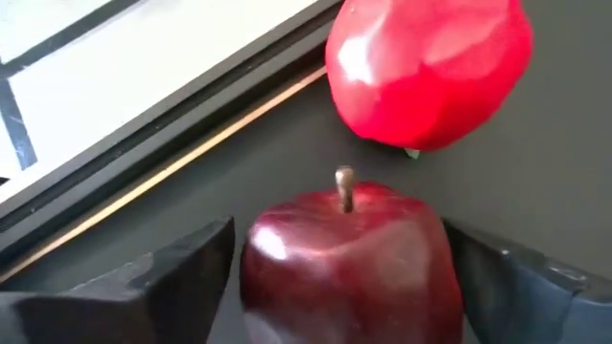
[request] Give the position of the bright red pepper in the camera frame (x right, y up, z backward), in inches.
[reply] (1.4, 1.2, -3.5)
[request] Give the dark red apple's location relative to the fingertip point as (x, y, z) in inches; axes follow the camera with x right, y up, z backward.
[reply] (0.0, -0.1, 1.3)
